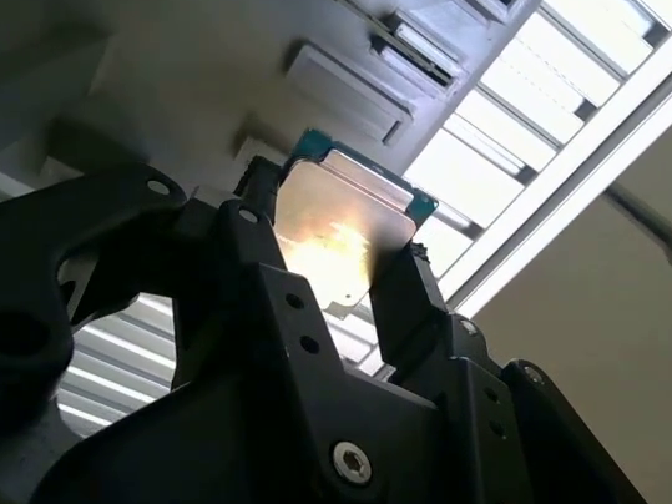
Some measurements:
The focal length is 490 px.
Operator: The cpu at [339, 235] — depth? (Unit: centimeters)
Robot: Roughly 14.3 cm
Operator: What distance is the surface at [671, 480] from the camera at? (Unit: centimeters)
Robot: Roughly 190.7 cm
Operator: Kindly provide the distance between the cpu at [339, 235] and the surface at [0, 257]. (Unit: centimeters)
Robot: Roughly 9.0 cm
